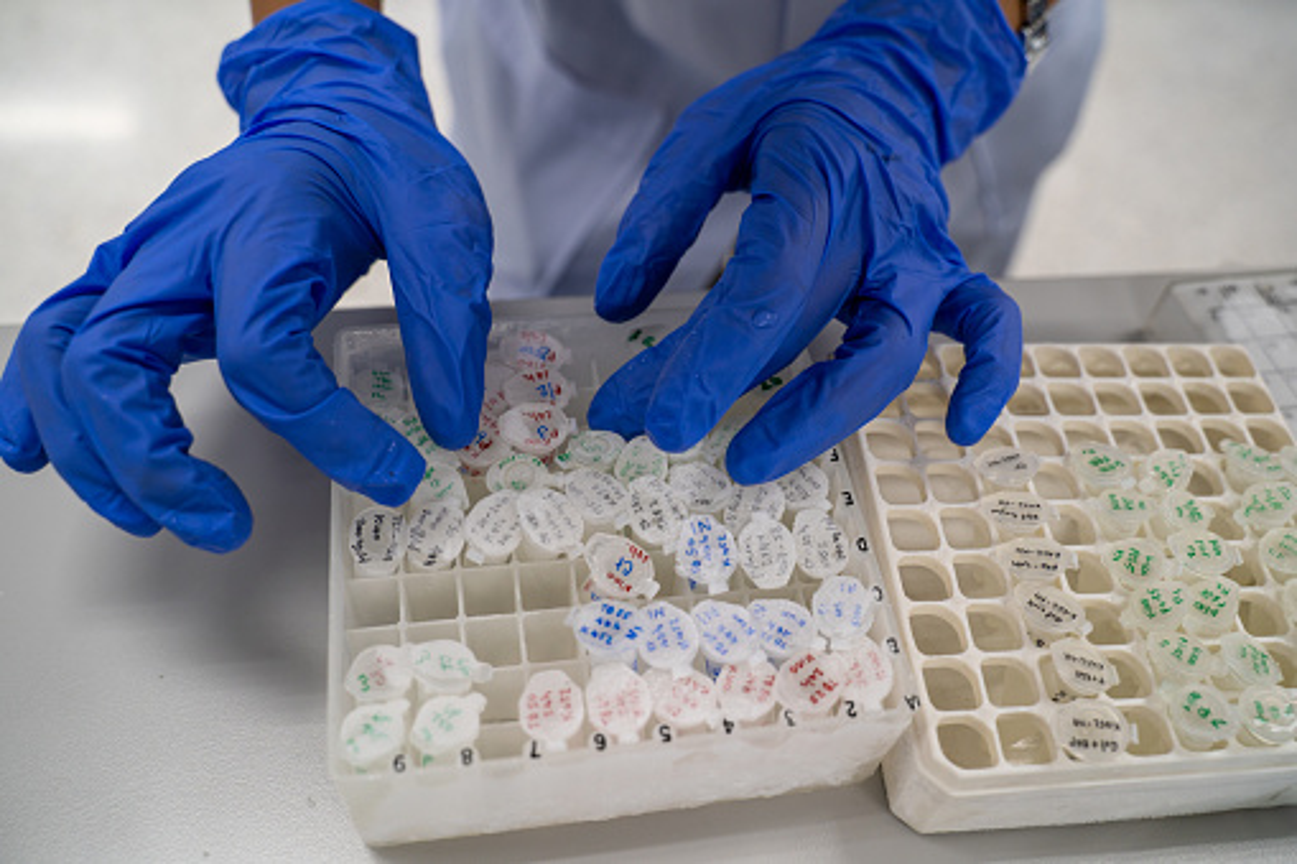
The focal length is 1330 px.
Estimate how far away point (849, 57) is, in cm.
37.4
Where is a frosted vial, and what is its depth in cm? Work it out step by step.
Location: (617, 702)
Endpoints: (605, 666), (630, 742)
Size in the image = sqrt((630 - 605)^2 + (742 - 666)^2) = 80 px
True size ≈ 1.7 cm
Distance = focal length * true size / size in the image = 1330 * 1.7 / 80 = 28.3 cm
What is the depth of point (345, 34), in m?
0.364
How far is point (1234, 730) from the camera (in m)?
0.287
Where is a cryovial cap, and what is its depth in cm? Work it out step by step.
Location: (551, 709)
Endpoints: (549, 671), (554, 750)
Size in the image = sqrt((554 - 549)^2 + (750 - 671)^2) = 79 px
True size ≈ 1.6 cm
Distance = focal length * true size / size in the image = 1330 * 1.6 / 79 = 26.9 cm
